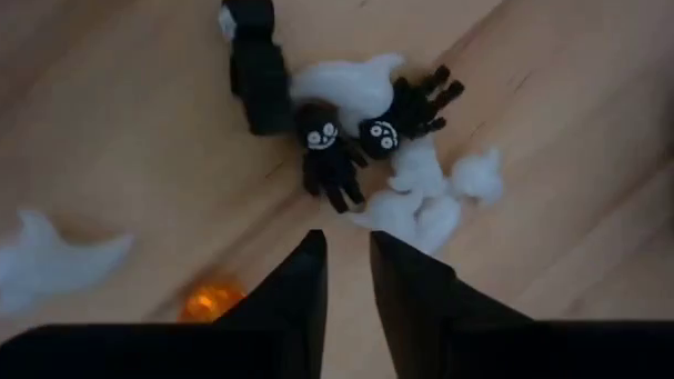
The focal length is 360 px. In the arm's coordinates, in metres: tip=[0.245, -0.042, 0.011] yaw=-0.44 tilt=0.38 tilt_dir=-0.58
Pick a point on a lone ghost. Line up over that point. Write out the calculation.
Lone ghost: at (52, 260)
Going straight down, the gripper lands at: (328, 215)
Offset right in the image ≈ -0.082 m
Offset up in the image ≈ 0.003 m
Image right, in the arm's axes = (cos(yaw), sin(yaw)) = (cos(-0.44), sin(-0.44)) = (0.905, -0.426)
Image up, in the arm's axes = (-sin(yaw), cos(yaw)) = (0.426, 0.905)
Move = offset right · image right + offset up · image up = -0.082 · (0.905, -0.426) + 0.003 · (0.426, 0.905) = (-0.073, 0.038) m
Goal = tip + move = (0.245, -0.042) + (-0.073, 0.038) = (0.172, -0.004) m
Distance to move = √((-0.073)² + 0.038²) = 0.082 m
Lined up before moving (within 0.02 m)? 0.082 ≥ 0.02, so no
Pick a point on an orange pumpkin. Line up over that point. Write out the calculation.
Orange pumpkin: at (208, 303)
Going straight down, the gripper lands at: (328, 215)
Offset right in the image ≈ -0.045 m
Offset up in the image ≈ -0.022 m
Image right, in the arm's axes = (cos(yaw), sin(yaw)) = (cos(-0.44), sin(-0.44)) = (0.905, -0.426)
Image up, in the arm's axes = (-sin(yaw), cos(yaw)) = (0.426, 0.905)
Move = offset right · image right + offset up · image up = -0.045 · (0.905, -0.426) + (-0.022) · (0.426, 0.905) = (-0.050, -0.001) m
Goal = tip + move = (0.245, -0.042) + (-0.050, -0.001) = (0.195, -0.043) m
Distance to move = √((-0.050)² + (-0.001)²) = 0.050 m
Lined up before moving (within 0.02 m)? 0.050 ≥ 0.02, so no
